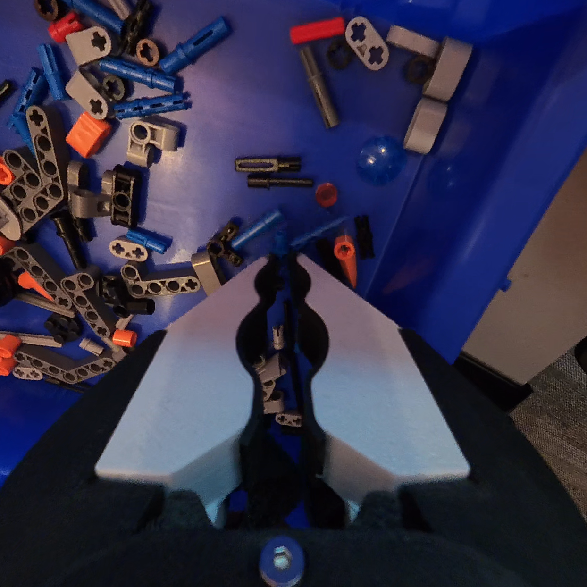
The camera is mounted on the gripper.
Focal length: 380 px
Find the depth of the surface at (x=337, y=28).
11.1 centimeters
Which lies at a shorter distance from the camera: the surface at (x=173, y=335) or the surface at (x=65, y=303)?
The surface at (x=173, y=335)
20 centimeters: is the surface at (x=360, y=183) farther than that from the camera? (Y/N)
N
